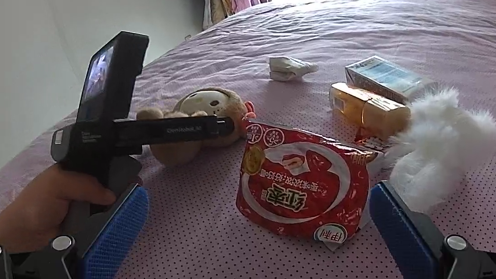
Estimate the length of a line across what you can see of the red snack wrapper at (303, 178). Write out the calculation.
True size ≈ 7.5 cm
Endpoints: (289, 236), (316, 133)
Size in the image = sqrt((316 - 289)^2 + (236 - 133)^2) = 106 px
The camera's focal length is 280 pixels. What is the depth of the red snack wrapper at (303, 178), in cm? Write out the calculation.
Depth = focal length * true size / size in the image = 280 * 7.5 / 106 = 19.8 cm
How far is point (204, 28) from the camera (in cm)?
219.3
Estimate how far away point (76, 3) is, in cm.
122.2
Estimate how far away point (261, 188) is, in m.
0.196
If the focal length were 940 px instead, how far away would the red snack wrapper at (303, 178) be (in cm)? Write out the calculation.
Depth = focal length * true size / size in the image = 940 * 7.5 / 106 = 66.5 cm
